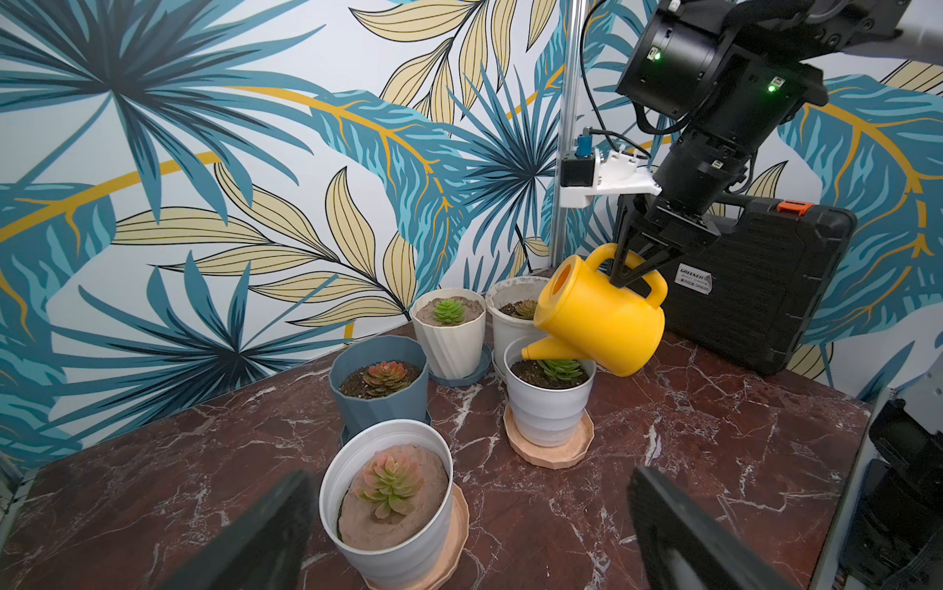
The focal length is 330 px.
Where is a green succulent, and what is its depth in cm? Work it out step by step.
Pixel: (565, 371)
Edges: (543, 370), (582, 370)
Size in pixels = 582 - 543 = 39 px
True size: about 5.9 cm
Depth = focal length * true size / size in pixels = 330 * 5.9 / 39 = 49.9 cm
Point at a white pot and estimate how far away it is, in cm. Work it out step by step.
Pixel: (548, 410)
Edges: (506, 376), (583, 411)
Size in pixels = sqrt((583 - 506)^2 + (411 - 376)^2) = 85 px
True size: about 11.2 cm
Depth = focal length * true size / size in pixels = 330 * 11.2 / 85 = 43.5 cm
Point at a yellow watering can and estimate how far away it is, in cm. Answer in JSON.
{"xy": [604, 324], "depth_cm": 36.4}
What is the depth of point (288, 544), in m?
0.083
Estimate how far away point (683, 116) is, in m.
0.276
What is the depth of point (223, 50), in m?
0.486
